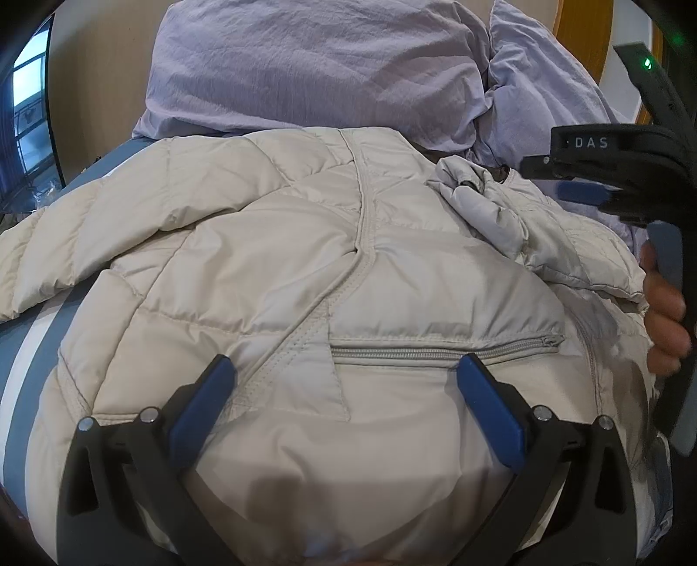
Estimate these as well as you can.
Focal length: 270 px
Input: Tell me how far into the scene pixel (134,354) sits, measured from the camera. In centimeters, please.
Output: around 8.1 centimetres
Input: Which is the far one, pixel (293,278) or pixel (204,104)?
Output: pixel (204,104)
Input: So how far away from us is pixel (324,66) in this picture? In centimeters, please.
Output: around 27.6 centimetres
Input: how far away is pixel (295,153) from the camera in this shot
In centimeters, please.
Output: around 24.3 centimetres
